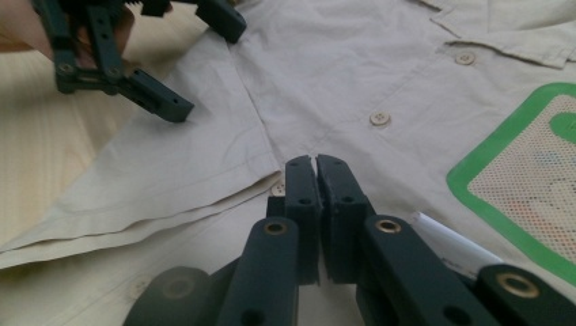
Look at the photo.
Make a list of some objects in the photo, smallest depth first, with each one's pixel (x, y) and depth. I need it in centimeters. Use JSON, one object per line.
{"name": "green mesh mat", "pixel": [520, 179], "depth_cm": 13.4}
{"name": "beige button-up shirt", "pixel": [401, 91], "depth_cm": 18.0}

